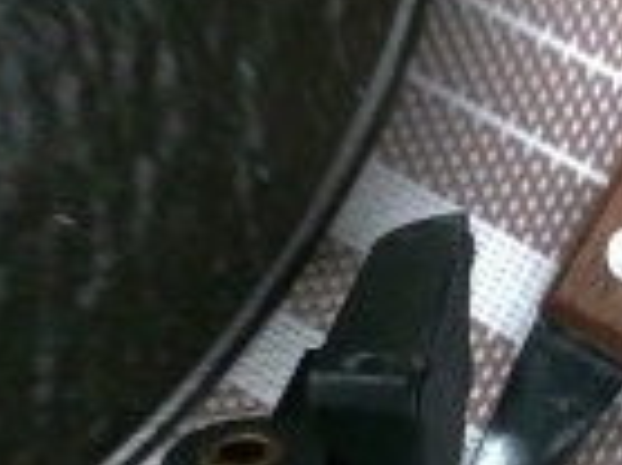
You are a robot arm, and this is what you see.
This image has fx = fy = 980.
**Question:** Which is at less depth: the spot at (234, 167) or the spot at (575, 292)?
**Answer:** the spot at (575, 292)

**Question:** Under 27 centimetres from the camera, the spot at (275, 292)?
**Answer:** yes

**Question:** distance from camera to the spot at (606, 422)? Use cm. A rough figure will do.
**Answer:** 12 centimetres

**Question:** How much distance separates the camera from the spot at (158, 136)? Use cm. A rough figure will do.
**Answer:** 13 centimetres

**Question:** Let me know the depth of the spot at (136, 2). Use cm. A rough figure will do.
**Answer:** 13 centimetres

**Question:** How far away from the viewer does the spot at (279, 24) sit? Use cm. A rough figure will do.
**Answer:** 12 centimetres

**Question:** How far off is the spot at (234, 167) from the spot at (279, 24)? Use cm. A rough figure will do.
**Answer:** 2 centimetres

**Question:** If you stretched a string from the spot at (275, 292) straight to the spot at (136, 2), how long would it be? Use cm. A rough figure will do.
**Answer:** 5 centimetres

